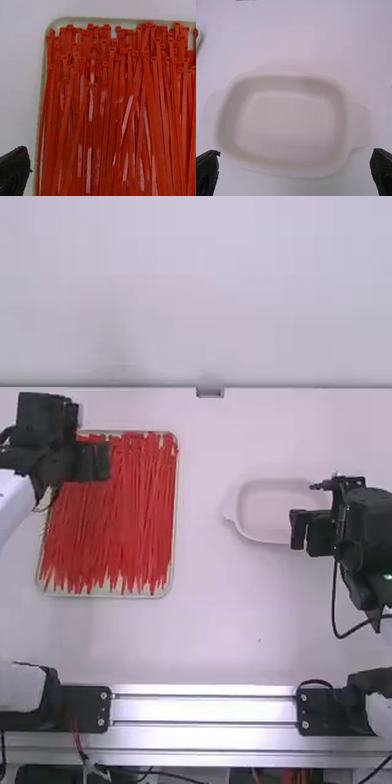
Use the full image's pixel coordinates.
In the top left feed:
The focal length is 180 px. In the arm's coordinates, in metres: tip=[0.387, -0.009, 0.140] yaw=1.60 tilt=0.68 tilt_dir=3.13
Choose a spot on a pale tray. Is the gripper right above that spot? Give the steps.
Pale tray: at (58, 22)
Where the gripper would land: (115, 139)
Error right in the picture ≈ -0.087 m
Error up in the picture ≈ 0.174 m
Picture right, in the arm's axes = (cos(yaw), sin(yaw)) = (cos(1.60), sin(1.60)) = (-0.029, 1.000)
Picture up, in the arm's axes = (-sin(yaw), cos(yaw)) = (-1.000, -0.029)
Move = error right × picture right + error up × picture up = -0.087 × (-0.029, 1.000) + 0.174 × (-1.000, -0.029) = (-0.171, -0.092) m
Target = tip + move = (0.387, -0.009) + (-0.171, -0.092) = (0.216, -0.101) m
Distance to move = √((-0.171)² + (-0.092)²) = 0.194 m
Lined up (within 0.02 m)? 0.194 ≥ 0.02, so no
